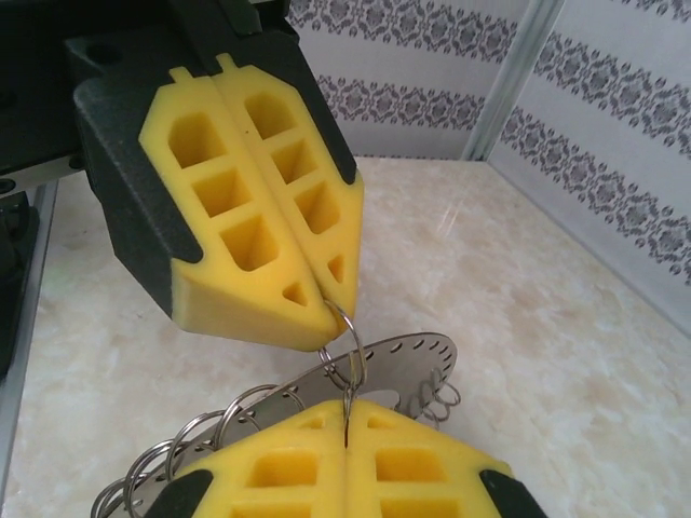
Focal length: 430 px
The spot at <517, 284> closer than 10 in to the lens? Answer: No.
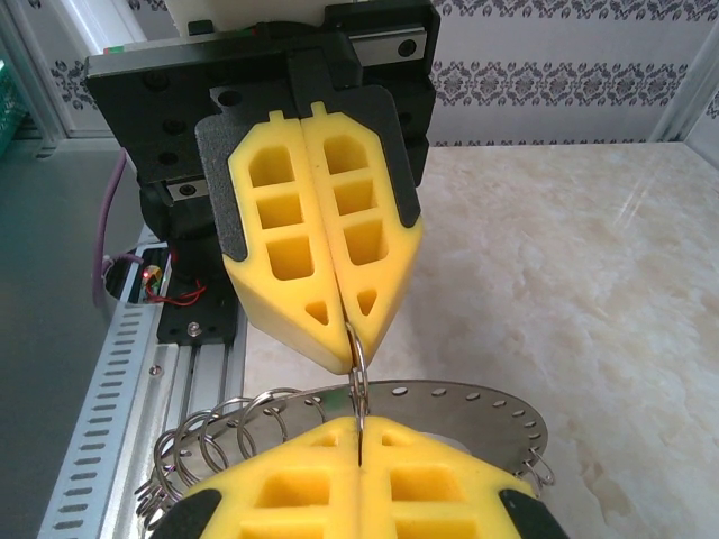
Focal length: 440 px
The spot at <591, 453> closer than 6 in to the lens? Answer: No.
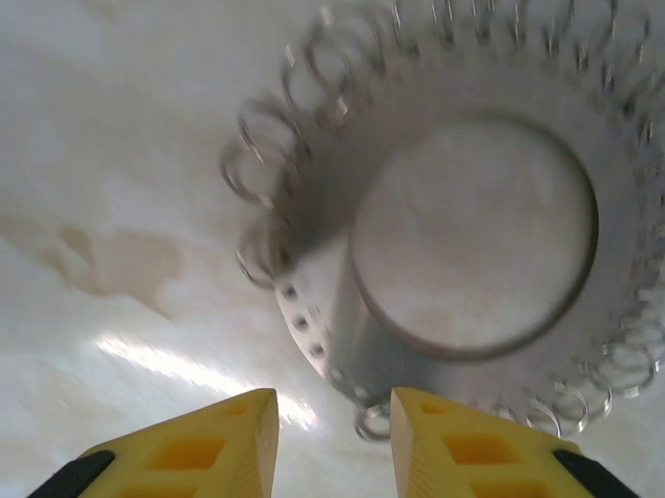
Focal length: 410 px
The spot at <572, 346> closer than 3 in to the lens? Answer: No.
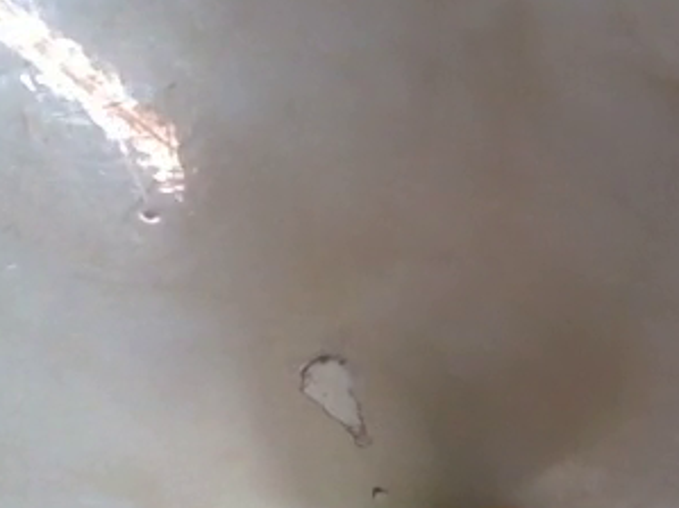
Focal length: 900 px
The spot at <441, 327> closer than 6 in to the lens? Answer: Yes.
